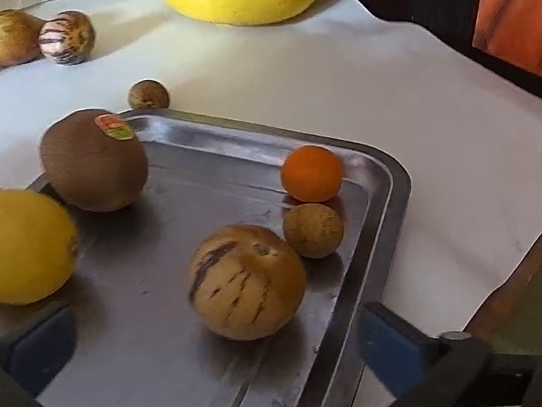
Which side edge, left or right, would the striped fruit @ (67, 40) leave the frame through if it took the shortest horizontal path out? left
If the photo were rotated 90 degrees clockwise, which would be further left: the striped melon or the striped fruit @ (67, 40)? the striped melon
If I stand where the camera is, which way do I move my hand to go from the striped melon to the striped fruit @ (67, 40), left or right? left
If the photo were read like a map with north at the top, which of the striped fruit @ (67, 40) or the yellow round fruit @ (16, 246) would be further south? the yellow round fruit
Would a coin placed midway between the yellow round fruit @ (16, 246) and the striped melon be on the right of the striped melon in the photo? no
